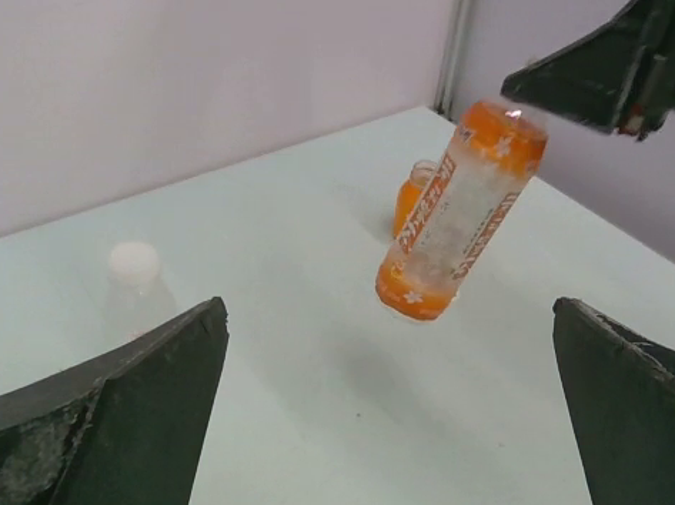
Query: Would it be false to say the white cap at [132, 260] is to the left of the bottle at [494, 153] from the camera's view?
Result: No.
Query: If this image were projected onto a thin translucent screen, which side of the bottle at [494, 153] would the white cap at [132, 260] seem to be on, right or left, to someone standing behind the screen?
Result: Right.
